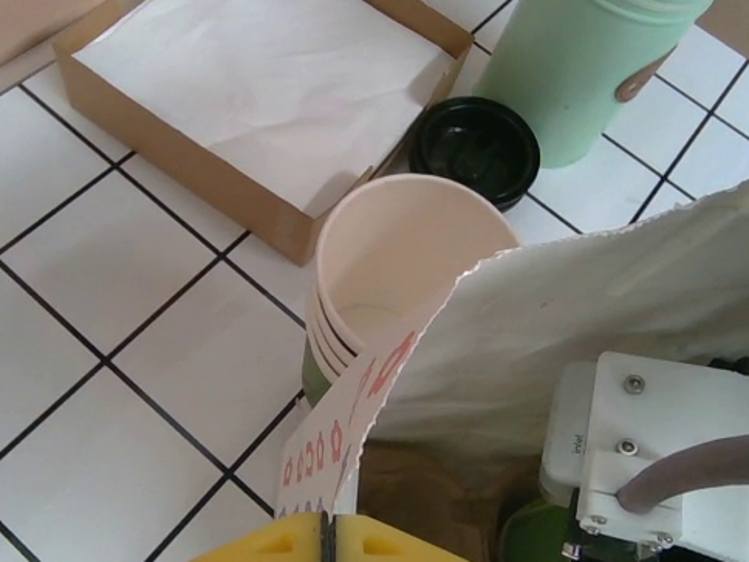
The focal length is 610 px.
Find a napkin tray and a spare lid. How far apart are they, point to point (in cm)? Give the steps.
Napkin tray: at (262, 81), depth ≈ 41.9 cm
Spare lid: at (475, 147), depth ≈ 44.7 cm
Gap in the image plane ≈ 15.8 cm
Depth gap = 44.7 − 41.9 = 2.8 cm
Total distance = √(gap in the image plane² + depth gap²) = √(15.8² + 2.8²) = 16.0 cm
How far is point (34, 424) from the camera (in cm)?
34.4
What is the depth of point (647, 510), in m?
0.14
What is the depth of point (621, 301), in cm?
15.9
